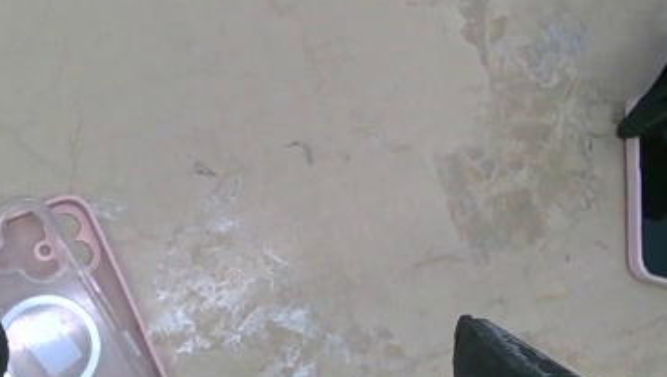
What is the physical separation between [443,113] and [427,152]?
34 mm

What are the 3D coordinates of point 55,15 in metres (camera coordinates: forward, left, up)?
(0.465, 0.170, 0.105)

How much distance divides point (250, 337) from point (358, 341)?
0.231ft

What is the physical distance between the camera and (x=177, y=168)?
0.470 m

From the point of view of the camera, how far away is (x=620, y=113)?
64.3cm

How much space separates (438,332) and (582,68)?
26.2 cm

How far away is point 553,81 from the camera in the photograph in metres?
0.623

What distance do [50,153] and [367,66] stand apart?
0.227 meters

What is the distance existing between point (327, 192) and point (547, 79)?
220 millimetres

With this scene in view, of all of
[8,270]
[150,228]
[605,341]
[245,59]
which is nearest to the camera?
[8,270]

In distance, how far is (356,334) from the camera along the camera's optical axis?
1.600 feet

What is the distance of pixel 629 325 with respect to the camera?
22.95 inches

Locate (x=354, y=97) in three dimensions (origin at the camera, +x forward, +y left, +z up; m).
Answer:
(0.540, -0.013, 0.062)

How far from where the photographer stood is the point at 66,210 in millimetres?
431

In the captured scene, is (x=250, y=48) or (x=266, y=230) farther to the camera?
(x=250, y=48)

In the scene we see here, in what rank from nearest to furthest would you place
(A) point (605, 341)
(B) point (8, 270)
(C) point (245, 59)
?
1. (B) point (8, 270)
2. (C) point (245, 59)
3. (A) point (605, 341)

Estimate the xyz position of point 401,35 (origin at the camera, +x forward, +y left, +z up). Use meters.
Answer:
(0.574, -0.048, 0.110)

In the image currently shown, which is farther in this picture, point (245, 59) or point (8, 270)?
point (245, 59)

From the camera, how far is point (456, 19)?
601 millimetres

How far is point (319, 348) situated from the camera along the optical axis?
47.5 centimetres

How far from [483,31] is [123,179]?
0.305 m

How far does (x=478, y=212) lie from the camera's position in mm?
555

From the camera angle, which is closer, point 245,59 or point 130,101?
point 130,101
